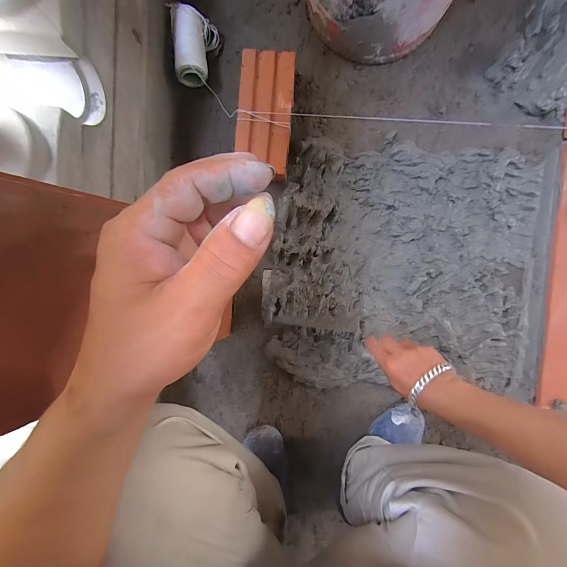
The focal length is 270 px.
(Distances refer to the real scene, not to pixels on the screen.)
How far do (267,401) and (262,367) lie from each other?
0.071m

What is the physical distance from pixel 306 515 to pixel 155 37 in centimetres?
94.5

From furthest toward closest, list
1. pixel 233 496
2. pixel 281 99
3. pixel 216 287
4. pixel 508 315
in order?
pixel 508 315 → pixel 281 99 → pixel 233 496 → pixel 216 287

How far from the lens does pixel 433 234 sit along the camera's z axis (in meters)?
0.525

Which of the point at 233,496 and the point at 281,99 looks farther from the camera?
the point at 281,99

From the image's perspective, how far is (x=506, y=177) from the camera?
506 mm

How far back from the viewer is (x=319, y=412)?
0.553 m

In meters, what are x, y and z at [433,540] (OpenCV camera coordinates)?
(0.116, 0.199, 0.211)

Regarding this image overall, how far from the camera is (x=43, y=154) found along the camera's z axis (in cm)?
30.0

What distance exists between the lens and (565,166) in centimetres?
50.6

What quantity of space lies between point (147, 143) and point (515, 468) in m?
0.613

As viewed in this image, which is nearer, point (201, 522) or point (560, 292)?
point (201, 522)

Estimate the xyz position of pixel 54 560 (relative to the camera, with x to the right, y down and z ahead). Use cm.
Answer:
(-13.9, 16.8, 16.6)

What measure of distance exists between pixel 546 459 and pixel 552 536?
15.5cm

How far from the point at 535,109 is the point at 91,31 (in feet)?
2.351

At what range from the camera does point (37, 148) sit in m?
0.296

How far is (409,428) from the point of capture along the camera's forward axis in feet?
1.681

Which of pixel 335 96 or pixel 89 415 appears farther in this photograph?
pixel 335 96

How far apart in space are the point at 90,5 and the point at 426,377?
25.76 inches

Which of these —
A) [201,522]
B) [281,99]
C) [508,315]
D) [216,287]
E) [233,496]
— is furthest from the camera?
[508,315]

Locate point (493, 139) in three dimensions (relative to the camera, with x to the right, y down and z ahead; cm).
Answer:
(39.7, -27.3, 51.7)

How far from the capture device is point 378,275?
0.527 meters

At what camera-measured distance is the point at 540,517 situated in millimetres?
184
